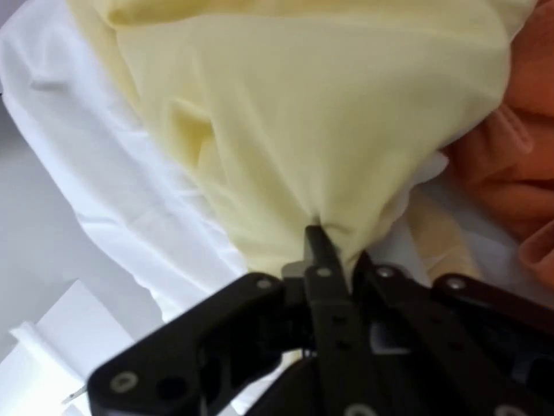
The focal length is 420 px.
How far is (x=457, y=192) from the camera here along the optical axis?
1.020 feet

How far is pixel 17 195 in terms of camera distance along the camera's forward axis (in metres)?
0.836

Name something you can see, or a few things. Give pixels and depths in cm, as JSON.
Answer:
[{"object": "blanket", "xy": [294, 104], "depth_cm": 16.9}]

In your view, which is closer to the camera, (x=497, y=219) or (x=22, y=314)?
(x=497, y=219)

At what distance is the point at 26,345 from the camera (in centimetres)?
68.5

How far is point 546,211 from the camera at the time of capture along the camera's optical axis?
29.0cm

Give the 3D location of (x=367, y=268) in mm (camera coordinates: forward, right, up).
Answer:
(133, 28, -19)

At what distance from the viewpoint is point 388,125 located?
16.0 centimetres

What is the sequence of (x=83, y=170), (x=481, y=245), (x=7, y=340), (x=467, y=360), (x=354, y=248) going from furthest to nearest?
(x=7, y=340) > (x=83, y=170) > (x=481, y=245) > (x=354, y=248) > (x=467, y=360)

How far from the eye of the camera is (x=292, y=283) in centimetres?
13.1

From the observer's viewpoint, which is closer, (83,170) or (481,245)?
(481,245)

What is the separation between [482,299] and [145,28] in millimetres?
235

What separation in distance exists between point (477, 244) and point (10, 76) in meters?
0.390

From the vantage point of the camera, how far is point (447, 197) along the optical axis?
31.6 centimetres

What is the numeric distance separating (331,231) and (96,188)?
29.0 centimetres

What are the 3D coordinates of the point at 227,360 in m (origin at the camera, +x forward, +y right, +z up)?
(0.107, -0.013, -0.039)

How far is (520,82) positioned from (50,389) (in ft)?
2.619

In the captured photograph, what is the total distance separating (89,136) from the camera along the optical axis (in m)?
0.364
